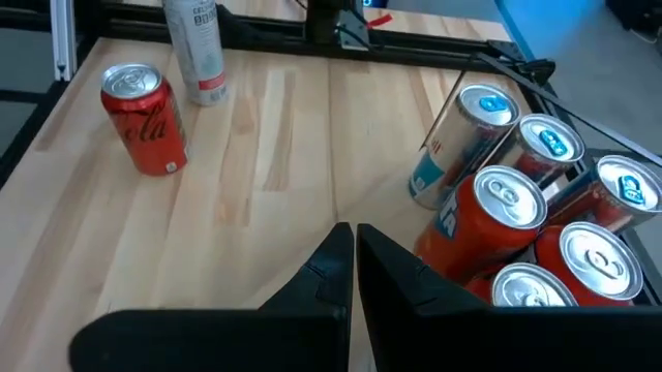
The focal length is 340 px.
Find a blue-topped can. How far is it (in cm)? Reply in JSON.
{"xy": [470, 128], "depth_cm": 27.7}
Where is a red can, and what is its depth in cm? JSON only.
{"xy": [139, 102], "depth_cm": 31.5}
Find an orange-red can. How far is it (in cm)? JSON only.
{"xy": [575, 249], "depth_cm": 22.3}
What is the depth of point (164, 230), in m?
0.367
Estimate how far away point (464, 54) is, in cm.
62.9
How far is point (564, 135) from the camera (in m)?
0.271
